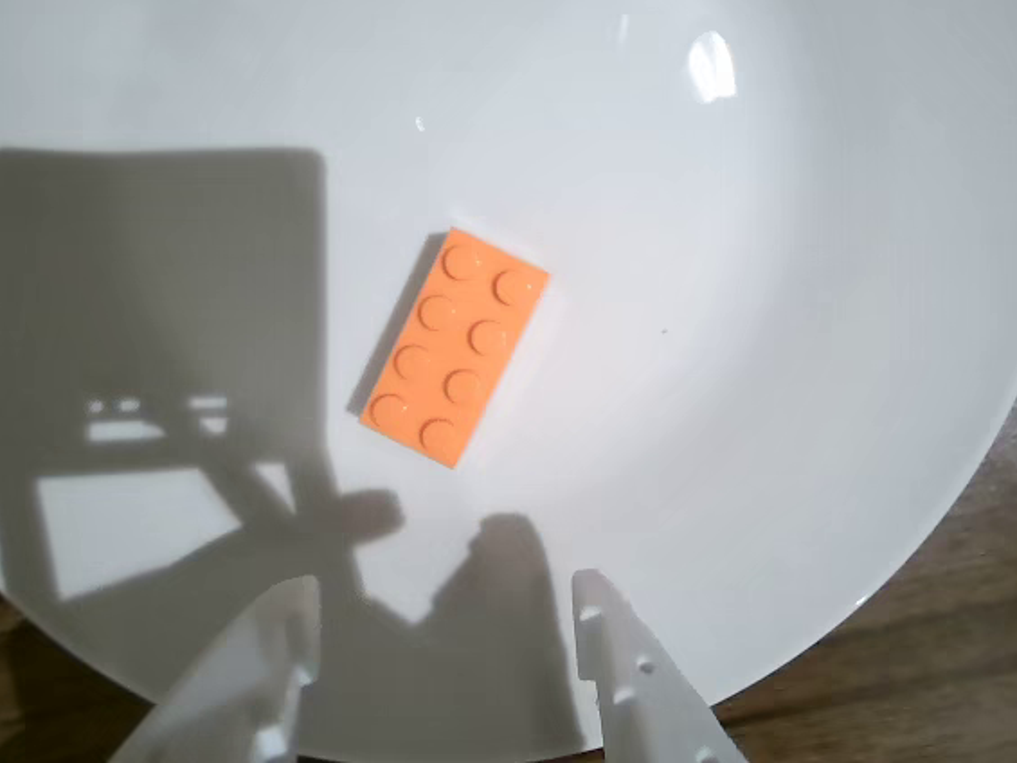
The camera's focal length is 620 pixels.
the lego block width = 0.019 meters
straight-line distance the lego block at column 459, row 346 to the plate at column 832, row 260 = 0.066 meters
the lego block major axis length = 0.037 meters
